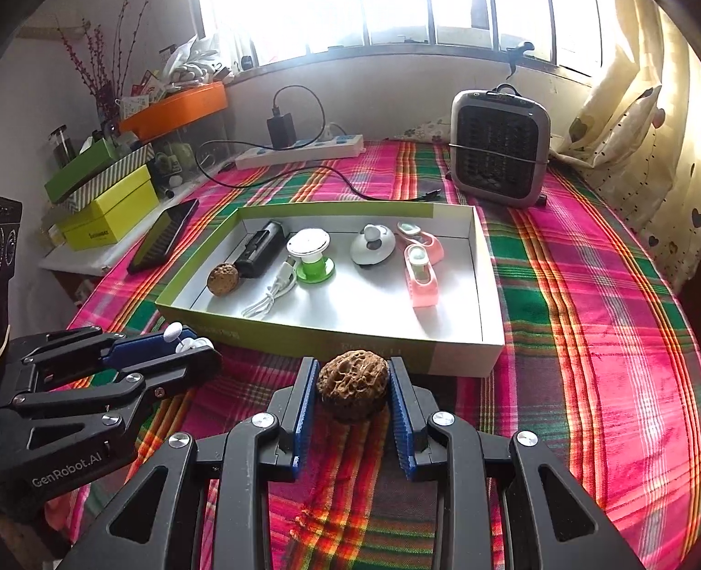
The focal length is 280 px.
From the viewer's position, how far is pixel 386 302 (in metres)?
0.203

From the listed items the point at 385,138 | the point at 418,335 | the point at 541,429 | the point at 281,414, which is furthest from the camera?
the point at 385,138

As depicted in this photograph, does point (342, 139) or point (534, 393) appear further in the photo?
point (342, 139)

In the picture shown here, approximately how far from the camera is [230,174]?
0.508 m

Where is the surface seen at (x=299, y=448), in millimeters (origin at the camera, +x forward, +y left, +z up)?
(70, 15, -47)

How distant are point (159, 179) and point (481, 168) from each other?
0.685 m

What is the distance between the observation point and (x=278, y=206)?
0.886 ft

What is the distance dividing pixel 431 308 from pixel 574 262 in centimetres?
16.9

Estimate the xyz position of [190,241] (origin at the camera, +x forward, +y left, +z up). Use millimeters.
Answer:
(322, 208, 58)

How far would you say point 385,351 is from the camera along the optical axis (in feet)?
0.479

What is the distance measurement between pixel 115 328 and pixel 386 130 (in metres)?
0.600

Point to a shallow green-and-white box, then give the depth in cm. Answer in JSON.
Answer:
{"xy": [460, 358], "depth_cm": 13.9}

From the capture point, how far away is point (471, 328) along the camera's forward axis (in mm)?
176

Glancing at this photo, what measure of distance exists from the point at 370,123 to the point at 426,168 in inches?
9.49

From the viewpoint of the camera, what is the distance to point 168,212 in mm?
386

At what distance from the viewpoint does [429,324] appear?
0.602ft

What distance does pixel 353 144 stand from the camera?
17.58 inches

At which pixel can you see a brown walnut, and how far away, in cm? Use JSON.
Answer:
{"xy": [222, 279], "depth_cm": 21.5}

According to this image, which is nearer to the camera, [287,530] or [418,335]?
[287,530]
